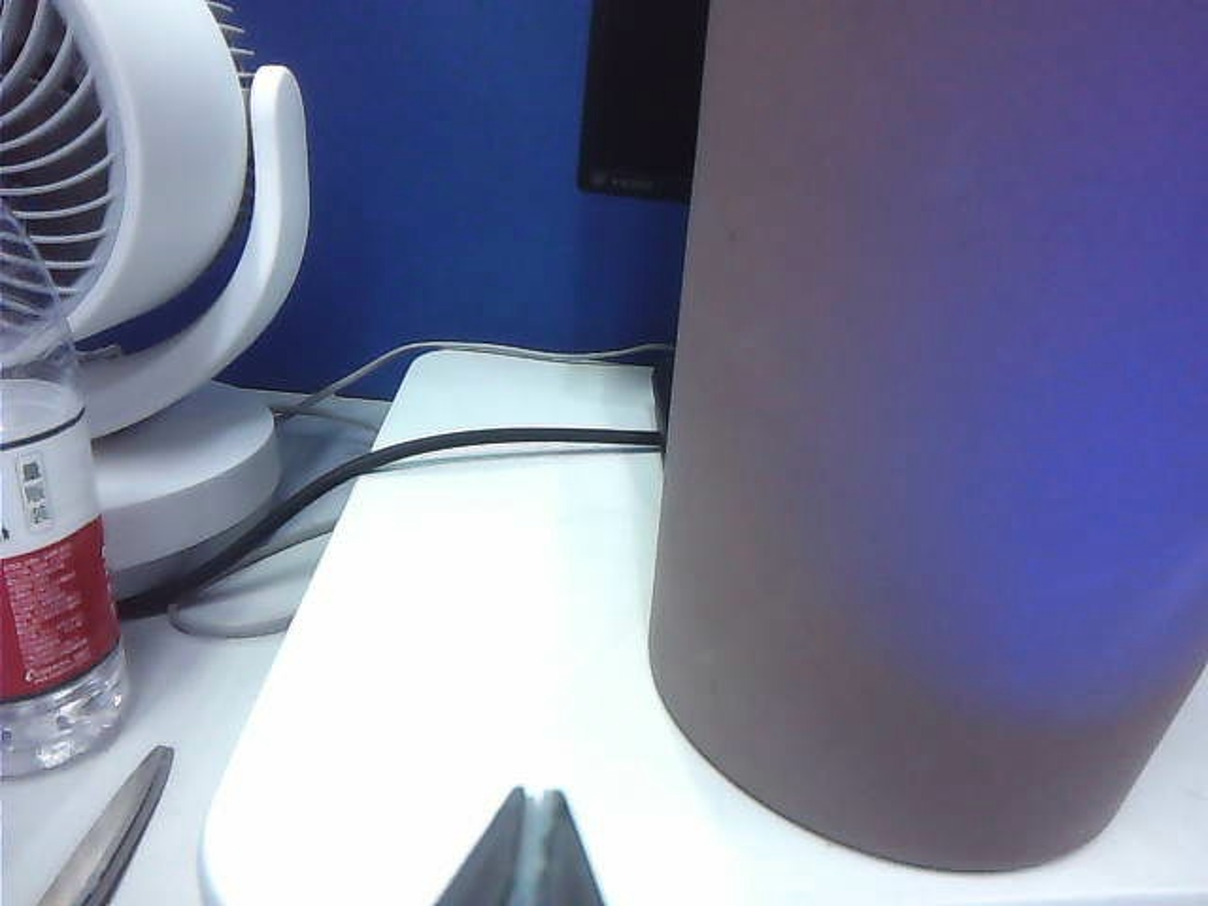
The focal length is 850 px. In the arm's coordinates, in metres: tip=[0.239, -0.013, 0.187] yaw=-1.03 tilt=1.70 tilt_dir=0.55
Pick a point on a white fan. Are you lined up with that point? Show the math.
White fan: at (134, 189)
Where the gripper would land if lowered vertically: below the image
Error right in the image ≈ -0.180 m
Error up in the image ≈ 0.264 m
Image right, in the arm's axes = (cos(yaw), sin(yaw)) = (cos(-1.03), sin(-1.03)) = (0.515, -0.857)
Image up, in the arm's axes = (-sin(yaw), cos(yaw)) = (0.857, 0.515)
Move = error right × image right + error up × image up = -0.180 × (0.515, -0.857) + 0.264 × (0.857, 0.515) = (0.134, 0.290) m
Goal = tip + move = (0.239, -0.013) + (0.134, 0.290) = (0.373, 0.277) m
Distance to move = √(0.134² + 0.290²) = 0.319 m
Lined up (within 0.02 m)? 0.319 ≥ 0.02, so no
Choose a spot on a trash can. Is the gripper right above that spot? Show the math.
Trash can: at (944, 436)
Where the gripper would land if lowered vertically: below the image
Error right in the image ≈ 0.079 m
Error up in the image ≈ 0.103 m
Image right, in the arm's axes = (cos(yaw), sin(yaw)) = (cos(-1.03), sin(-1.03)) = (0.515, -0.857)
Image up, in the arm's axes = (-sin(yaw), cos(yaw)) = (0.857, 0.515)
Move = error right × image right + error up × image up = 0.079 × (0.515, -0.857) + 0.103 × (0.857, 0.515) = (0.129, -0.015) m
Goal = tip + move = (0.239, -0.013) + (0.129, -0.015) = (0.368, -0.028) m
Distance to move = √(0.129² + (-0.015)²) = 0.130 m
Lined up (within 0.02 m)? 0.130 ≥ 0.02, so no
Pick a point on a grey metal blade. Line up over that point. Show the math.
Grey metal blade: at (104, 831)
Where the gripper would land if lowered vertically: below the image
Error right in the image ≈ -0.150 m
Error up in the image ≈ 0.144 m
Image right, in the arm's axes = (cos(yaw), sin(yaw)) = (cos(-1.03), sin(-1.03)) = (0.515, -0.857)
Image up, in the arm's axes = (-sin(yaw), cos(yaw)) = (0.857, 0.515)
Move = error right × image right + error up × image up = -0.150 × (0.515, -0.857) + 0.144 × (0.857, 0.515) = (0.046, 0.203) m
Goal = tip + move = (0.239, -0.013) + (0.046, 0.203) = (0.285, 0.190) m
Distance to move = √(0.046² + 0.203²) = 0.208 m
Lined up to begin with (within 0.02 m)? 0.208 ≥ 0.02, so no
